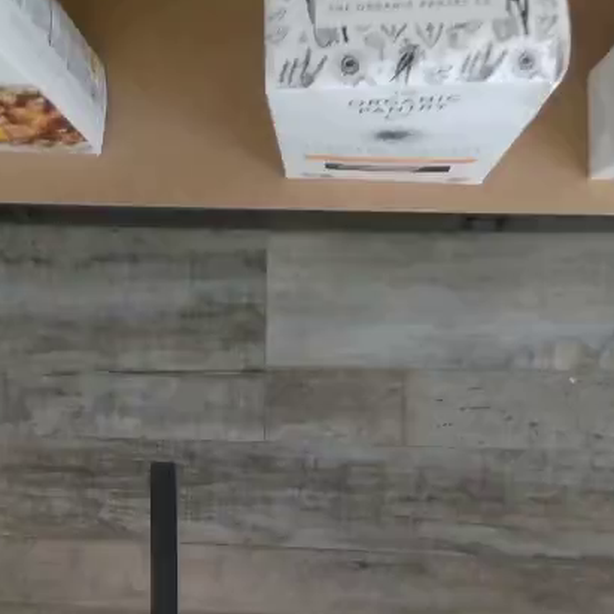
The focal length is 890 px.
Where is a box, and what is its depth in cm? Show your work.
Location: (412, 70)
Endpoints: (267, 73), (564, 73)
Apparent size = 564 - 267 = 297 px
Actual size: about 12.1 cm
Depth = focal length * actual size / apparent size = 890 * 12.1 / 297 = 36.3 cm
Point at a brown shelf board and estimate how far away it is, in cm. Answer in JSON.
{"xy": [173, 29], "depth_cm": 57.2}
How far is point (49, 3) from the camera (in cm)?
45.3
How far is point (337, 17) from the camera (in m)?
0.374
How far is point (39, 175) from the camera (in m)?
0.575
